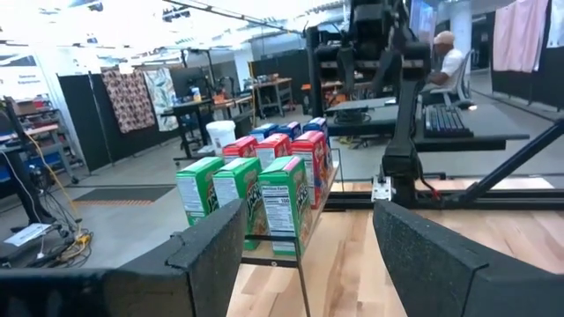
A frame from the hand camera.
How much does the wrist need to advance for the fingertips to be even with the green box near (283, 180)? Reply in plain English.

Along where the gripper points, the separation between its tips and the green box near (283, 180) is 22.7 centimetres.

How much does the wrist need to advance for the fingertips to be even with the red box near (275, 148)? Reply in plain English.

Along where the gripper points, the separation between its tips and the red box near (275, 148) is 38.6 centimetres.

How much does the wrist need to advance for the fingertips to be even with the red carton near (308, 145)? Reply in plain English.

Along where the gripper points, the separation between its tips and the red carton near (308, 145) is 35.3 centimetres.

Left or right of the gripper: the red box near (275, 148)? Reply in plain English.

For alignment with the red box near (275, 148), the direction of travel is left.

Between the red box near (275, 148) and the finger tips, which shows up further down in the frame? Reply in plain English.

In the frame, the finger tips appear further down.

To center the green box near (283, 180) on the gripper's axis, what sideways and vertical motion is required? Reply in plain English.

The alignment correction needed for the green box near (283, 180) in the tool frame is 1.2 centimetres to the left and 8.7 centimetres down.

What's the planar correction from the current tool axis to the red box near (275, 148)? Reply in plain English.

The alignment correction needed for the red box near (275, 148) in gripper coordinates is 2.8 centimetres to the left and 9.6 centimetres down.

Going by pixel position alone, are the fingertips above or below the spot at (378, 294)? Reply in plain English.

In the image, the fingertips are above the spot at (378, 294).

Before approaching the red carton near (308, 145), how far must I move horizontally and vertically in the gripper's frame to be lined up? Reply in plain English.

The sideways and vertical offset from the gripper's axis to the red carton near (308, 145) is 2.8 centimetres to the right and 8.1 centimetres down.

